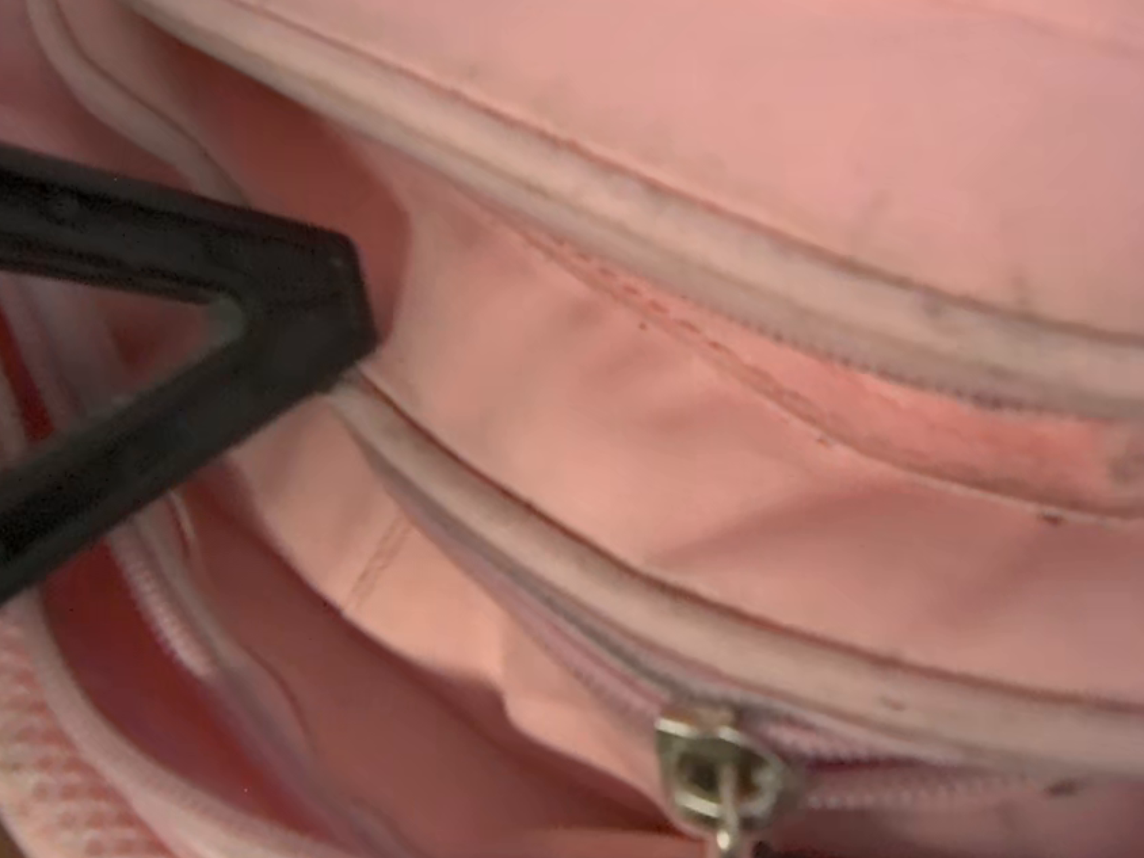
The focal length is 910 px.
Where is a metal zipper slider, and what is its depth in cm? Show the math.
Pixel: (729, 765)
Edge pixels: (679, 818), (786, 761)
Span in the image = √((786 − 679)² + (818 − 761)²) = 121 px
Physical span ≈ 1.4 cm
Depth = focal length × physical span ÷ span in the image = 910 × 1.4 ÷ 121 = 10.5 cm
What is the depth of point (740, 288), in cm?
9.1
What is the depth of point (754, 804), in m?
0.102
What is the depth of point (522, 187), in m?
0.099
